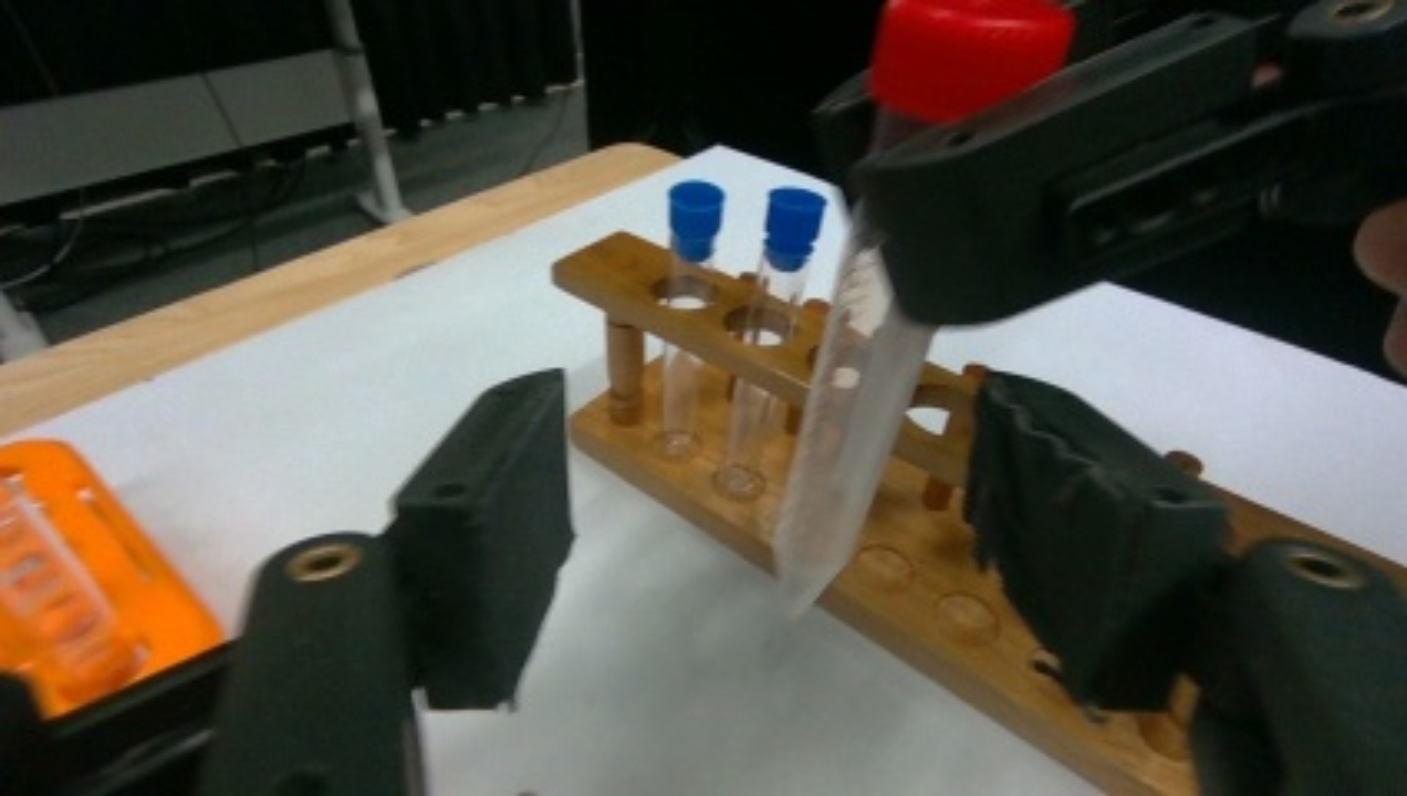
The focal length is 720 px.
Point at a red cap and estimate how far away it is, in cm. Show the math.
Location: (963, 51)
Endpoints: (874, 61), (1063, 61)
Size in the image = 1063 - 874 = 189 px
True size ≈ 2.1 cm
Distance from the camera = focal length * true size / size in the image = 720 * 2.1 / 189 = 8.0 cm
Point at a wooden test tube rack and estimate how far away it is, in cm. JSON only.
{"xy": [910, 595], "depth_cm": 23.2}
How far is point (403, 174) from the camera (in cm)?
196.8
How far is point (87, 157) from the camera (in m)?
1.31
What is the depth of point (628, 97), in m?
1.44
